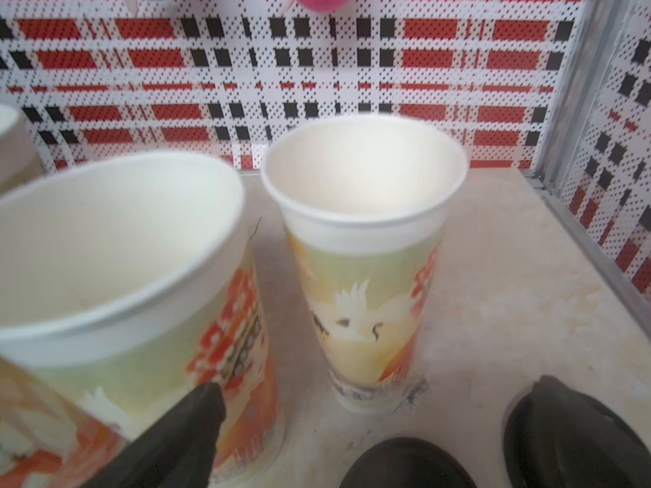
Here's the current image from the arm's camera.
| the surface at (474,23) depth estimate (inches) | 14.9 |
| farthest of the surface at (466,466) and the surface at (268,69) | surface at (268,69) |
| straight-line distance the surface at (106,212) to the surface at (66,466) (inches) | 4.5 |
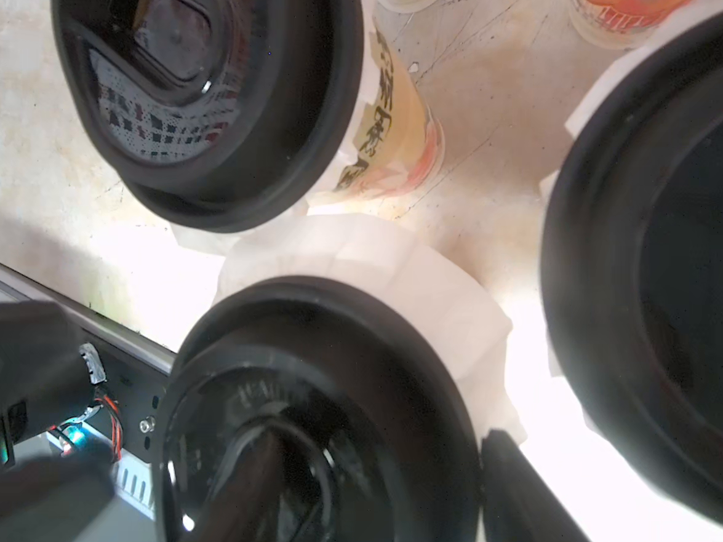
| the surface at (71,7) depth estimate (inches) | 4.1 |
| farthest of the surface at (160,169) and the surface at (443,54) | surface at (443,54) |
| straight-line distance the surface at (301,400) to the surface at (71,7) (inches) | 4.3 |
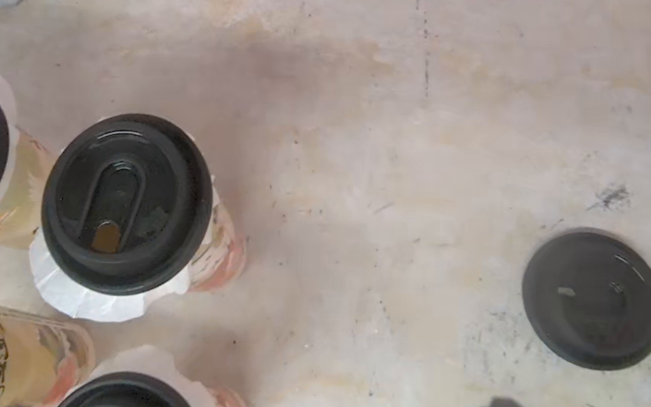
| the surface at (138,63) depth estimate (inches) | 18.5 |
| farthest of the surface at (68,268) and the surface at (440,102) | surface at (440,102) |
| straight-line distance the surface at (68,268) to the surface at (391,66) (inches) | 12.7 |
